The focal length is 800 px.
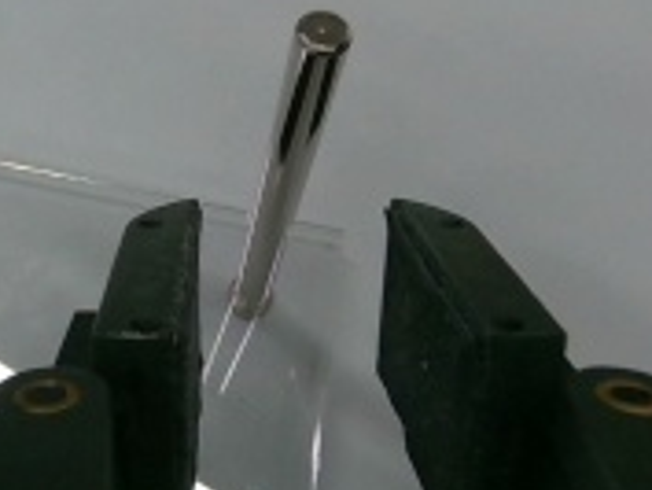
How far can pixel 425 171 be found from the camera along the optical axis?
0.161m

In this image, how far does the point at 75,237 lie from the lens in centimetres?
13.9

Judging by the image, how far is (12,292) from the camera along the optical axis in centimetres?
13.2

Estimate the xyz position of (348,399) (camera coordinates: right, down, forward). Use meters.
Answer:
(0.003, 0.026, 0.138)

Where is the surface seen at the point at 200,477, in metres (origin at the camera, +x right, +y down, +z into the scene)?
(-0.020, 0.037, 0.127)

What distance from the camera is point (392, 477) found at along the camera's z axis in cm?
13.4

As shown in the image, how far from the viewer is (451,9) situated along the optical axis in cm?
18.1

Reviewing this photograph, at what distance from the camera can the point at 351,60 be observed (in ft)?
0.554

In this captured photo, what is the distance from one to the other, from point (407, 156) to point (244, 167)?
1.29 inches

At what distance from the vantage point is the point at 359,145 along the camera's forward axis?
0.526 ft

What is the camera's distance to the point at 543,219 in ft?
0.531

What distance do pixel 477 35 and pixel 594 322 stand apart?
0.067 metres

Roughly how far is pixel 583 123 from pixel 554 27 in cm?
2.5

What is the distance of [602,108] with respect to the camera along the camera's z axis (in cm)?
17.7

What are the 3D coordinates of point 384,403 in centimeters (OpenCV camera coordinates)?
(0.9, 2.7, 13.9)

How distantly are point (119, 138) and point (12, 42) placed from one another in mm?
31

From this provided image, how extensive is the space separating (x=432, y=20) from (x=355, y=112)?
0.106 feet

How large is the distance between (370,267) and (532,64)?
2.52 inches
